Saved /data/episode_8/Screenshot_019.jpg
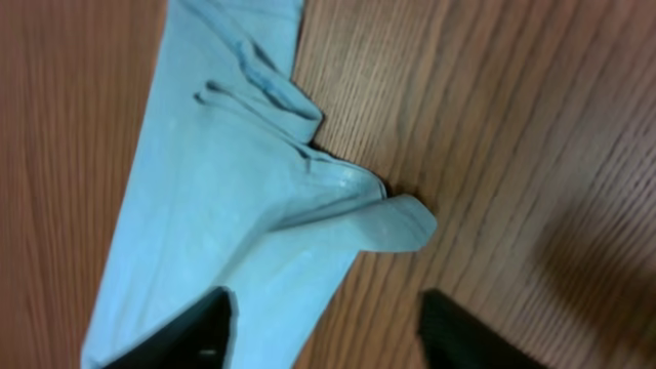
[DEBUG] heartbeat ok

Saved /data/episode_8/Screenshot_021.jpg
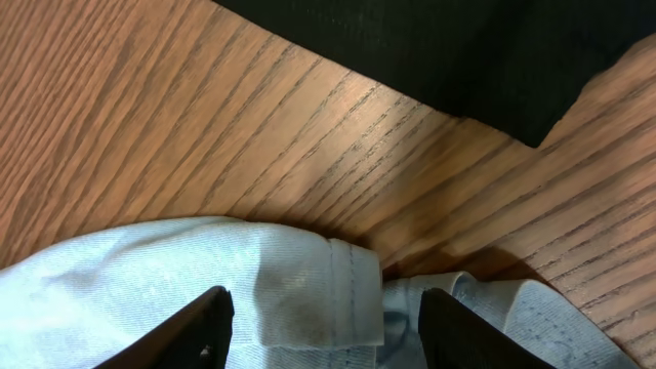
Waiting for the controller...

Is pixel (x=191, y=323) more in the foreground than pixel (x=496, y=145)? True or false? true
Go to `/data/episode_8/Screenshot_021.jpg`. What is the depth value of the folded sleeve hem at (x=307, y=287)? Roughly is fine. 10cm
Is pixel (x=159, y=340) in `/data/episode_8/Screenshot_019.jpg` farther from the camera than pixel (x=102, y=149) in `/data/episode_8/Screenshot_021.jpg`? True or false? false
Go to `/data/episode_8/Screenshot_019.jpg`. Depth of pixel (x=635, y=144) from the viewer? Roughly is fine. 16cm
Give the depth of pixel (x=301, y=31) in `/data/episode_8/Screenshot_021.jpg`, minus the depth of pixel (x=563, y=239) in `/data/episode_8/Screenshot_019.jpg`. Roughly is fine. -6cm
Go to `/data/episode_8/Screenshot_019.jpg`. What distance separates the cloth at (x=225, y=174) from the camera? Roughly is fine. 23cm
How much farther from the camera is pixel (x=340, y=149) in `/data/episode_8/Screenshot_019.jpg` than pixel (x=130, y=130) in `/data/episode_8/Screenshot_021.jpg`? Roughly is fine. 6cm
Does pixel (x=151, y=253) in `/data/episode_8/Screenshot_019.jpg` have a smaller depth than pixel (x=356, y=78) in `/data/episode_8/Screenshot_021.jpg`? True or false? false
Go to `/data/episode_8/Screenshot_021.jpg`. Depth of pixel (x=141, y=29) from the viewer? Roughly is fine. 13cm
